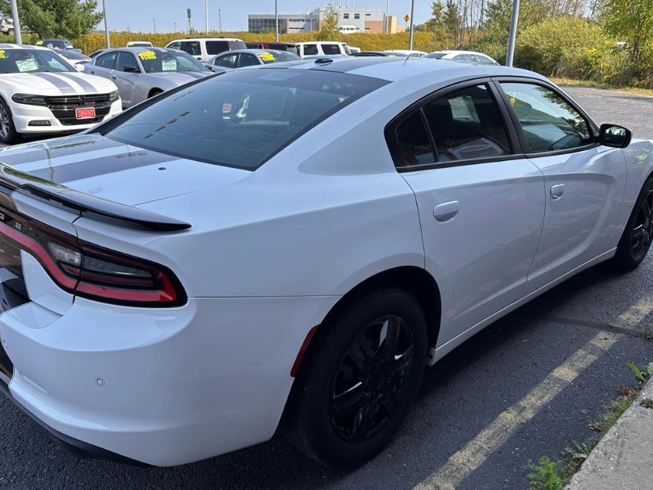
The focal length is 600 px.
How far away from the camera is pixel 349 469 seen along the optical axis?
2.42m

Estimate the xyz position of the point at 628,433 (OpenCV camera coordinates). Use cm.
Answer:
(119, 74, 241)

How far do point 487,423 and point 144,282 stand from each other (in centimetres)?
181

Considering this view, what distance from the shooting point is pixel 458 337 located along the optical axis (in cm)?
288

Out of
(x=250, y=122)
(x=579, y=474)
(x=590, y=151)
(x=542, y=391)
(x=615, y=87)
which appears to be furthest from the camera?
(x=615, y=87)

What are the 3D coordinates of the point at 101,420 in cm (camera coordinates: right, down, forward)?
(-67, 52, 180)

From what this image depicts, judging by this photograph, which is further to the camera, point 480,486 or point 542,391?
point 542,391

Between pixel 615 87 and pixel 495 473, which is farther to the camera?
pixel 615 87

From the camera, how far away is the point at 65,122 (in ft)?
31.0

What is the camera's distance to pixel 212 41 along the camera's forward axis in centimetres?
2007

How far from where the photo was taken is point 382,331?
238 cm

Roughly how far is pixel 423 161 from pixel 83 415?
1646 millimetres

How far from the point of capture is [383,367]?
95.5 inches

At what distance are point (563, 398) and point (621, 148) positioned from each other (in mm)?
1852

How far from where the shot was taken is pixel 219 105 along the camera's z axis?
2.84m

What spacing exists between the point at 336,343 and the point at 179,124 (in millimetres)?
1317

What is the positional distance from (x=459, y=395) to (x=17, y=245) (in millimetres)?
2132

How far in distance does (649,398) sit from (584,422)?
31cm

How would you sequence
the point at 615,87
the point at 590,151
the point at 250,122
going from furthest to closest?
the point at 615,87, the point at 590,151, the point at 250,122

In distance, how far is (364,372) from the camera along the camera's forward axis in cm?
234

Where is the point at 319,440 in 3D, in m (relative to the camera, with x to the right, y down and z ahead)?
(-0.03, 0.72, 2.22)

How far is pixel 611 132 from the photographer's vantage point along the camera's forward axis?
3.80 meters

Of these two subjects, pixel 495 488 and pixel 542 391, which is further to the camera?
pixel 542 391
